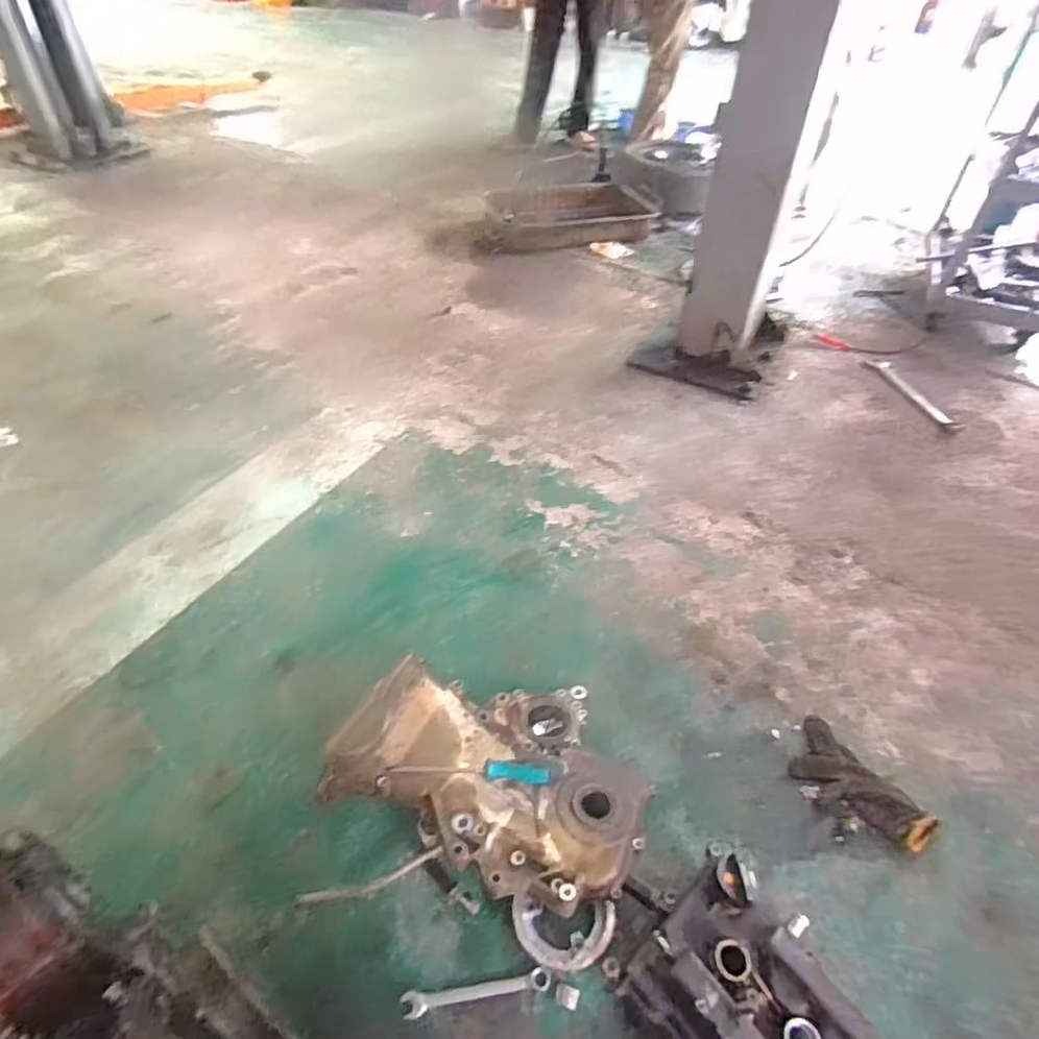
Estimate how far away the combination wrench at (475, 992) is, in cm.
71.5
